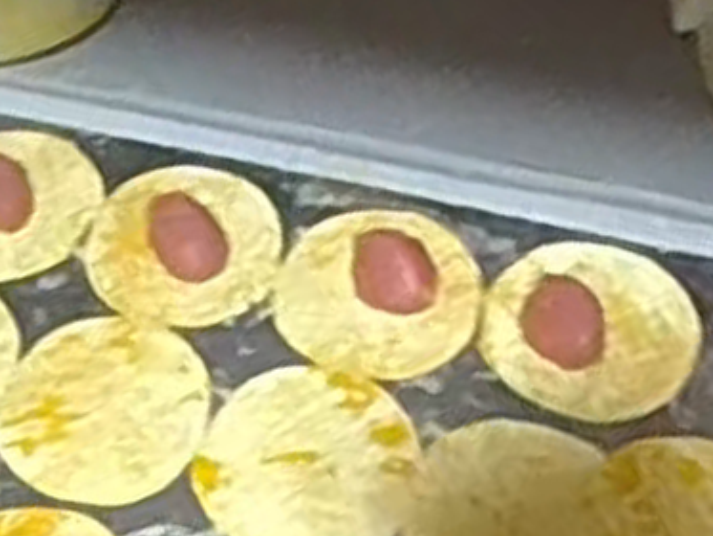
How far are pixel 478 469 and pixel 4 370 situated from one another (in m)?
0.191

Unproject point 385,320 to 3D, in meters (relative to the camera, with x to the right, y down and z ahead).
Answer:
(0.011, 0.021, 0.622)

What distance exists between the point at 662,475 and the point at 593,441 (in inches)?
1.09

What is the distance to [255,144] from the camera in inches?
27.06

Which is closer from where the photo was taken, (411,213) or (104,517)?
(104,517)

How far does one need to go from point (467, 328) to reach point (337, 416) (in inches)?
2.58

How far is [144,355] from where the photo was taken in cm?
61.2

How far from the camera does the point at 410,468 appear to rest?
585 mm

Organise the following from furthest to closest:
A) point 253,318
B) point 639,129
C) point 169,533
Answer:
1. point 639,129
2. point 253,318
3. point 169,533

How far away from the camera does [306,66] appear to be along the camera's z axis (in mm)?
756

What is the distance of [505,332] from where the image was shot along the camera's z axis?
618 mm

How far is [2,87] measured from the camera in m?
0.708

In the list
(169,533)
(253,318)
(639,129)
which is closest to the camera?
(169,533)

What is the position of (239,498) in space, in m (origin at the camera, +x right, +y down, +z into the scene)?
(-0.044, 0.086, 0.575)

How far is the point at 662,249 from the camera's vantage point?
654mm

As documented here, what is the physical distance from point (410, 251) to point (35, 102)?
0.647 ft

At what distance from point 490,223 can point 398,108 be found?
91 mm

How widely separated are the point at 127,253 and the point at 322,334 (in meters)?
0.091

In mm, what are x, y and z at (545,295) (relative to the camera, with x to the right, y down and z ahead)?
(75, 11, 623)

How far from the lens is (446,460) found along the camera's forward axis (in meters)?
0.586

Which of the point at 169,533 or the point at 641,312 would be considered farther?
the point at 641,312

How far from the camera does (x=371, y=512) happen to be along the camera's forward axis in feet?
1.878
